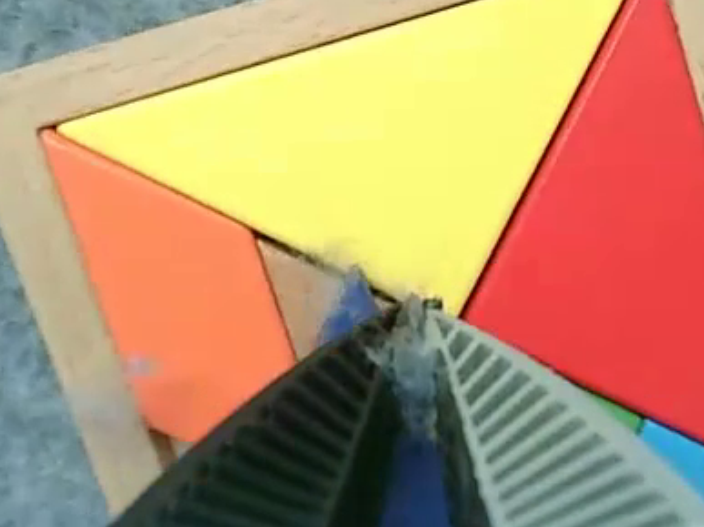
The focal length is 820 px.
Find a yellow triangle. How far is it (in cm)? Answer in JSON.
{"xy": [379, 149], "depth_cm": 13.0}
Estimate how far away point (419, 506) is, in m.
0.125
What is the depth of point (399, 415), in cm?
12.0
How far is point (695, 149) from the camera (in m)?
0.136
